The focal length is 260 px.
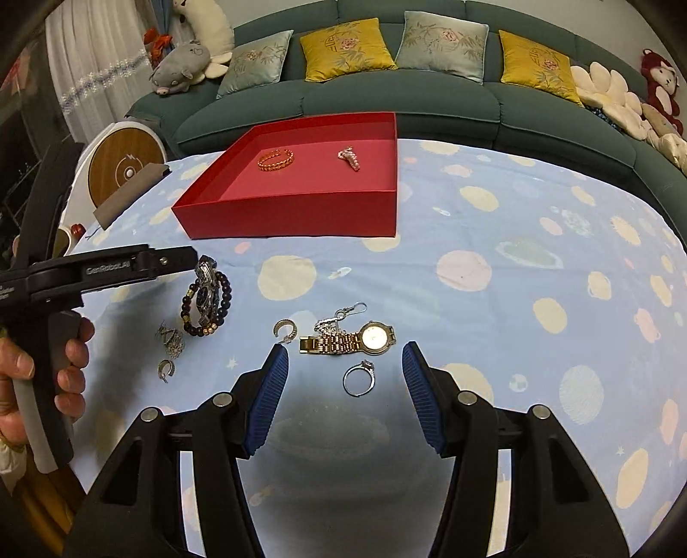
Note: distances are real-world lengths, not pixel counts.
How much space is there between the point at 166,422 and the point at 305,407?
100 mm

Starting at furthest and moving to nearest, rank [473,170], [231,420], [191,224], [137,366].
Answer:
[473,170], [191,224], [137,366], [231,420]

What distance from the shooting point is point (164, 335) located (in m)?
0.197

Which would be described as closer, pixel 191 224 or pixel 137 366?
pixel 137 366

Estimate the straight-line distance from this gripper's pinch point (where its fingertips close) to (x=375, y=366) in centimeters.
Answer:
4.4

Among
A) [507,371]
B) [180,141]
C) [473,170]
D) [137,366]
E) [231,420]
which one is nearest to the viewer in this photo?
[231,420]

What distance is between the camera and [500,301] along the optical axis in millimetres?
178

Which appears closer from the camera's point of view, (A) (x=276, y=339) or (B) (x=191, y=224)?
(A) (x=276, y=339)

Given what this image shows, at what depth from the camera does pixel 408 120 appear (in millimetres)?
743

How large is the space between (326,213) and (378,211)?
44mm

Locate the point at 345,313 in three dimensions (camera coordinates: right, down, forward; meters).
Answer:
(0.001, 0.025, 0.192)

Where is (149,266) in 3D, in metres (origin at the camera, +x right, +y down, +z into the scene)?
(-0.115, -0.007, 0.126)

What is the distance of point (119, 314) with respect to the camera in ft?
0.723

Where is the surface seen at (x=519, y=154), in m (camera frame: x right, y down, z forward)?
(0.643, -0.453, 0.732)

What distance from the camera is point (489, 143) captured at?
0.755m

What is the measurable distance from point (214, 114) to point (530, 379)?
131.3 cm

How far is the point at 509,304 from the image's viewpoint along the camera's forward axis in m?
0.175

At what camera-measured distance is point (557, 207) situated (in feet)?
0.780

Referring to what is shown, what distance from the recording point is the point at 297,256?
0.235 m

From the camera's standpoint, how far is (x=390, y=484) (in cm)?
11.4

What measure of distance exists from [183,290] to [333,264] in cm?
15.3

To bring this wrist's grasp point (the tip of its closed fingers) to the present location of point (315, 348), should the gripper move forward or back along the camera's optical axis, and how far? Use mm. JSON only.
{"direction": "forward", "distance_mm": 45}

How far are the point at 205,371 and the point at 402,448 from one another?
5.87 inches

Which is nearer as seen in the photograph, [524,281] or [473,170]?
[524,281]

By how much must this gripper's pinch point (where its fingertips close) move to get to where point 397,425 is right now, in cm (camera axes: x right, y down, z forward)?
(3.1, 5.0, 0.8)

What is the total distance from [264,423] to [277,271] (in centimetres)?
16.0

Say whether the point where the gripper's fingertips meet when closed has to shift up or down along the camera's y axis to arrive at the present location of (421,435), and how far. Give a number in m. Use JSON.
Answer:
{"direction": "down", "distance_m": 0.055}
